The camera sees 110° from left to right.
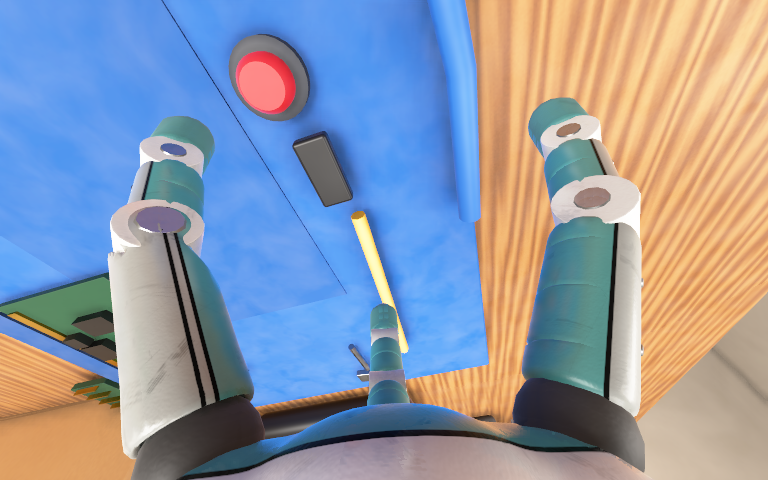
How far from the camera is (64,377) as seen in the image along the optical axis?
475 mm

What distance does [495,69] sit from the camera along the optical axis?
20.5 cm

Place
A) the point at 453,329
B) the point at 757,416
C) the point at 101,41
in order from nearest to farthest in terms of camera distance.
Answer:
the point at 101,41 < the point at 453,329 < the point at 757,416

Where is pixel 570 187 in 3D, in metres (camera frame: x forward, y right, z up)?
(0.072, 0.050, 0.014)

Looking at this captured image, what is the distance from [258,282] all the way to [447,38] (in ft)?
0.996

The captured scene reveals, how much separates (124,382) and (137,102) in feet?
0.776

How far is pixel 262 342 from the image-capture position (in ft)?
1.366

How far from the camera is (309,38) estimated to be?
0.179 metres

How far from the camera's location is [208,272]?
65mm

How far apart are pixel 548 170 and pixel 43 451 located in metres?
0.857

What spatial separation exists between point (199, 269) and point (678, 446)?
2.477 m

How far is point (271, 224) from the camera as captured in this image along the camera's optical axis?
27.3cm

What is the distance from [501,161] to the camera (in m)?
0.254

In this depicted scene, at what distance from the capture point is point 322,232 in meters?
0.285

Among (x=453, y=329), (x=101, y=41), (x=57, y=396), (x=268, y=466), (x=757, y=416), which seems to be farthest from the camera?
(x=757, y=416)

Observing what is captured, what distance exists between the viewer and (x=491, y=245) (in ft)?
1.060

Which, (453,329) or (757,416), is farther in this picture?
(757,416)

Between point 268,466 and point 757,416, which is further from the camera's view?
point 757,416

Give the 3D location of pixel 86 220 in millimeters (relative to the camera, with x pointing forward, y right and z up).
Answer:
(258, -283, 19)

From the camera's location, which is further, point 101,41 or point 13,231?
point 13,231

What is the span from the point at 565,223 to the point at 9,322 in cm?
58.8

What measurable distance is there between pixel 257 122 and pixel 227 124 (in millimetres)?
23

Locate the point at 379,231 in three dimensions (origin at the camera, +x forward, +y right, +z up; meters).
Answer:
(0.288, -0.005, 0.009)
